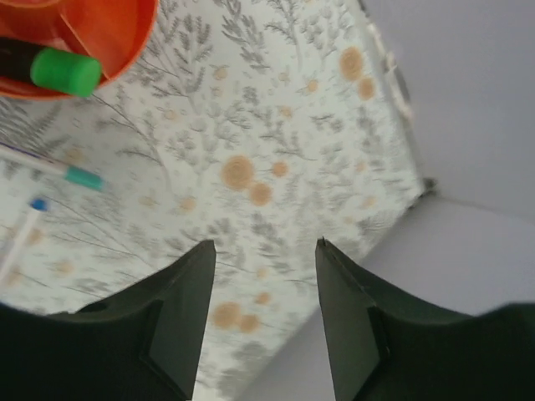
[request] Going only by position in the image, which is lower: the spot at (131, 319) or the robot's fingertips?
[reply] the spot at (131, 319)
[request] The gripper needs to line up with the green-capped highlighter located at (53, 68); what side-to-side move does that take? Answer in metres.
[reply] 0.126 to the left
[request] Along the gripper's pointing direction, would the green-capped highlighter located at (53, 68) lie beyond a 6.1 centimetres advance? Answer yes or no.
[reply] yes
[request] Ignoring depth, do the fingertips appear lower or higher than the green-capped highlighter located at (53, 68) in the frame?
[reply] lower
